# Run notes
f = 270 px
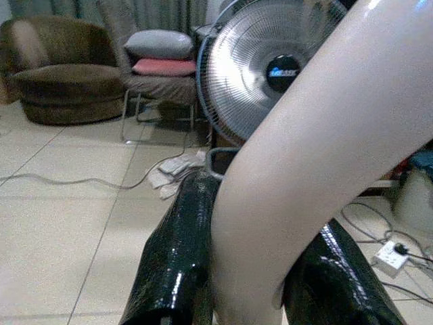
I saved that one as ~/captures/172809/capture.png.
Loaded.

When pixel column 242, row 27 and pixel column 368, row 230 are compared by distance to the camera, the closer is pixel column 242, row 27.
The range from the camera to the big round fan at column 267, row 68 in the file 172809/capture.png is 0.69 m.
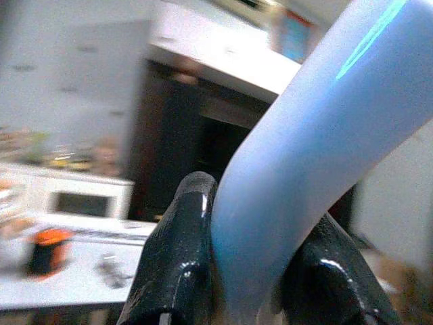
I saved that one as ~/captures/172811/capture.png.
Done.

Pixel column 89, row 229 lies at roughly 0.85 m from the camera.
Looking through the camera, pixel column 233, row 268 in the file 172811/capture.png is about 0.06 m away.
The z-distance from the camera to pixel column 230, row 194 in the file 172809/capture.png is 0.06 m.
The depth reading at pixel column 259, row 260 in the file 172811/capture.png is 0.06 m.
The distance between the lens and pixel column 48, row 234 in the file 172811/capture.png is 0.63 m.
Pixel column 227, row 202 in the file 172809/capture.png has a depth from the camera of 0.06 m.
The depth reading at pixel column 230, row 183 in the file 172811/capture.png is 0.06 m.
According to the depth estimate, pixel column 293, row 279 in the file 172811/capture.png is 0.06 m from the camera.
